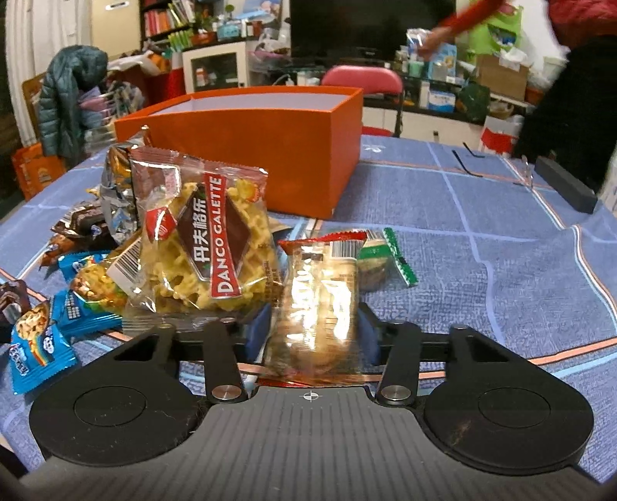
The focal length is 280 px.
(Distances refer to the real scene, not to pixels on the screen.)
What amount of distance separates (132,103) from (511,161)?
174.9 centimetres

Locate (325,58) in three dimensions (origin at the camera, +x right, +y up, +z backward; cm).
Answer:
(6.4, 112.6, -152.2)

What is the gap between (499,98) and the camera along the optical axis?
47.55 inches

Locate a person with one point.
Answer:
(570, 78)

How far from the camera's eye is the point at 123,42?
5.032 feet

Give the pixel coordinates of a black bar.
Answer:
(564, 184)

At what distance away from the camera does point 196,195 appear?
0.162 metres

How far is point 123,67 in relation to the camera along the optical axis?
3.814 ft

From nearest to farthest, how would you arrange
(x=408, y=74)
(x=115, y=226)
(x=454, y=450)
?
1. (x=454, y=450)
2. (x=115, y=226)
3. (x=408, y=74)

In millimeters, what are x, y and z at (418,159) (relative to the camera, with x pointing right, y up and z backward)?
(160, 127, -414)

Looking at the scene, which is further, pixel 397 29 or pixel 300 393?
pixel 397 29

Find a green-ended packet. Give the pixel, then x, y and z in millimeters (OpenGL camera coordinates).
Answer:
(382, 258), at (47, -11, -198)

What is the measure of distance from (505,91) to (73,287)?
1.852 meters

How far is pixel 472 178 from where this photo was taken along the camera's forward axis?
1.219 ft

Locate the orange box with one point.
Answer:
(250, 162)

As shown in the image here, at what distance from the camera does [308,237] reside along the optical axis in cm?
25.6

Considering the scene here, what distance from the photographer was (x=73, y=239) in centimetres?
20.1

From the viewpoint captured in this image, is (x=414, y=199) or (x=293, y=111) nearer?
(x=293, y=111)

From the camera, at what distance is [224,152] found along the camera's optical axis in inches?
10.24

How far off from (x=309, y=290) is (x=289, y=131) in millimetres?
160

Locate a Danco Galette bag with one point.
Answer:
(208,246)

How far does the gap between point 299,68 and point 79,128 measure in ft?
4.206
